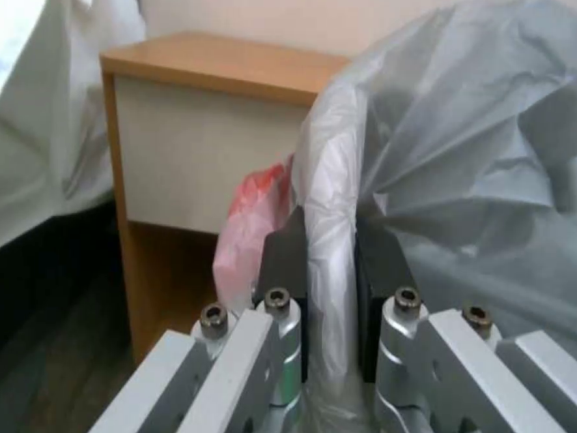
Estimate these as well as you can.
Who's closer to the camera, the spot at x=277, y=7 or the spot at x=144, y=312?
the spot at x=144, y=312
Is it the case that the spot at x=148, y=194 is closer to the camera than the spot at x=155, y=75?
nope
What's the distance from my viewpoint to the spot at x=128, y=71?
368 millimeters
